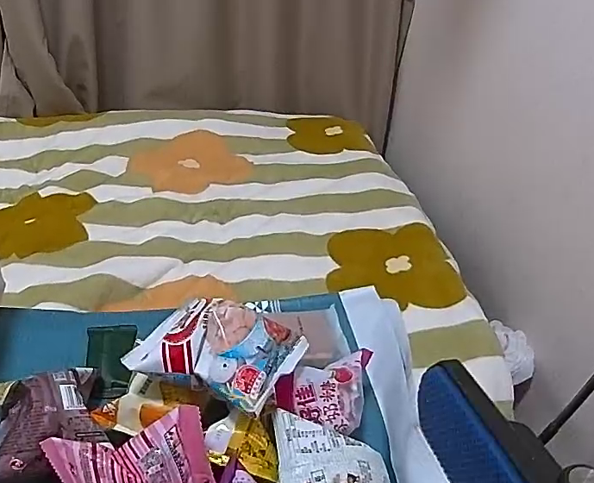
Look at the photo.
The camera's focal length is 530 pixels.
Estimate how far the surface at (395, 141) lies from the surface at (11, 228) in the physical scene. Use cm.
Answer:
109.6cm
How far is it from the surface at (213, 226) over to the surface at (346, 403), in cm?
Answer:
62.7cm
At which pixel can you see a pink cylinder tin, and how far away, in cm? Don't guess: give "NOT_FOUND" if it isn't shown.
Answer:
NOT_FOUND
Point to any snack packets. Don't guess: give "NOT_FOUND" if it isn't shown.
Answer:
(191, 472)
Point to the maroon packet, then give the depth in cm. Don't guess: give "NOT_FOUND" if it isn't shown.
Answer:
(40, 424), 34.6cm
